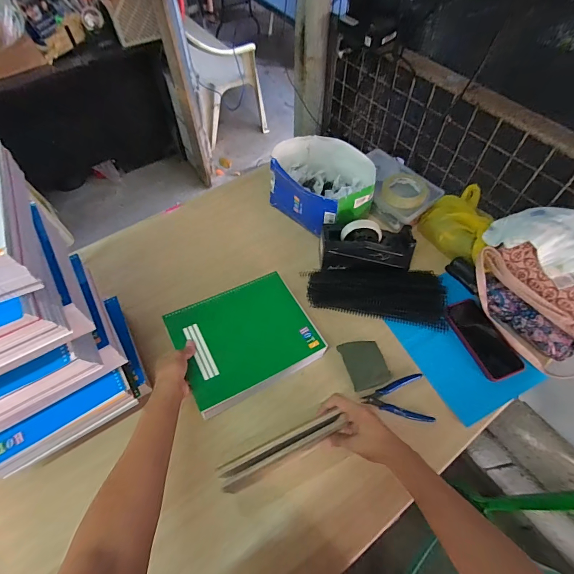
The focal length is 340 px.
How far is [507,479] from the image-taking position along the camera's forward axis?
122.7cm

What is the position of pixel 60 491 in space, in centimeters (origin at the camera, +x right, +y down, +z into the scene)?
(-37.7, 34.2, 55.9)

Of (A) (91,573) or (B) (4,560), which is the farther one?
(B) (4,560)

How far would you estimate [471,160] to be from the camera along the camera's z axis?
0.778 metres

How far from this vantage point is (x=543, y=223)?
0.613m

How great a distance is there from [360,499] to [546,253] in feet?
1.797

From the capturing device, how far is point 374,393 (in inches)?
24.59

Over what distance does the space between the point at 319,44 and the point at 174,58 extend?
1.327 metres

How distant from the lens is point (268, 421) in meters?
0.602

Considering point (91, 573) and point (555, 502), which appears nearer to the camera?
point (91, 573)

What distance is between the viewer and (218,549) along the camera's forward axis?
0.514 m

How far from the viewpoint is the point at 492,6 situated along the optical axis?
65.7cm

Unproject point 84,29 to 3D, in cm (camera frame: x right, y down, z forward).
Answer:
(-108.7, -138.1, 179.7)

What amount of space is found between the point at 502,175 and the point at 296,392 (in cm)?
63.6

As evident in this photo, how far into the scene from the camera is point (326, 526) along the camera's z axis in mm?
525

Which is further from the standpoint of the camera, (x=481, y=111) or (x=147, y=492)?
(x=481, y=111)

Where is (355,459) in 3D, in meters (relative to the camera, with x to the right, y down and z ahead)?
(0.112, 0.282, 0.549)

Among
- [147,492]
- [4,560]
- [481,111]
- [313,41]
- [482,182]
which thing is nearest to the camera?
[147,492]

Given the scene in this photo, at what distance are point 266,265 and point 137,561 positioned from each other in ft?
1.872

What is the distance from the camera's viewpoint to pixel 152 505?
0.377 metres

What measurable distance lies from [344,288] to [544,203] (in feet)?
1.470

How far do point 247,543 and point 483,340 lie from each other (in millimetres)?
719

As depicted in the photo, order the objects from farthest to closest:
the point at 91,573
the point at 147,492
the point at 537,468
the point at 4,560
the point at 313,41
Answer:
1. the point at 537,468
2. the point at 313,41
3. the point at 4,560
4. the point at 147,492
5. the point at 91,573
